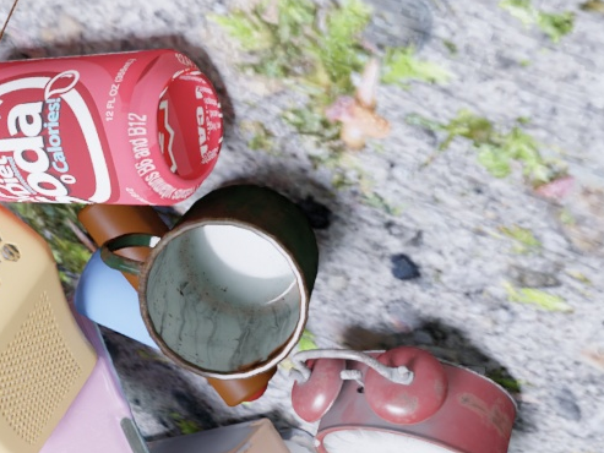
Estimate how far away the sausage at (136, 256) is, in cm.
65.3
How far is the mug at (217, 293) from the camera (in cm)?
58.6
